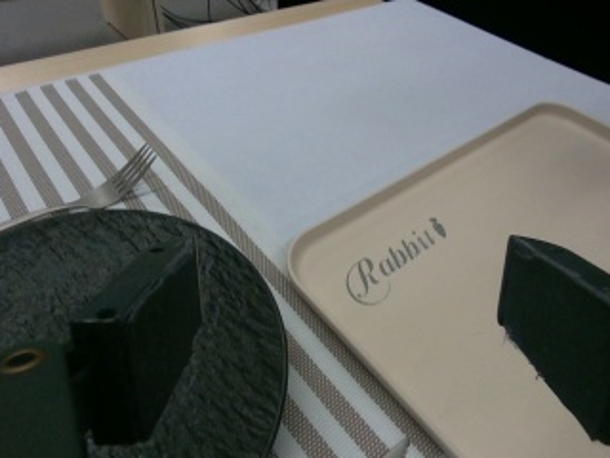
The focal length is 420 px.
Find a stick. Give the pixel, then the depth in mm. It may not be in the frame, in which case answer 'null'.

null

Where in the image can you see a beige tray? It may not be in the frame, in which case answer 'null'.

x=502, y=201

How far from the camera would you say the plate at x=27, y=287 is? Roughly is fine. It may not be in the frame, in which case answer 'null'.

239 millimetres

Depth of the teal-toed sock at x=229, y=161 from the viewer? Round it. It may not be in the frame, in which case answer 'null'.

null

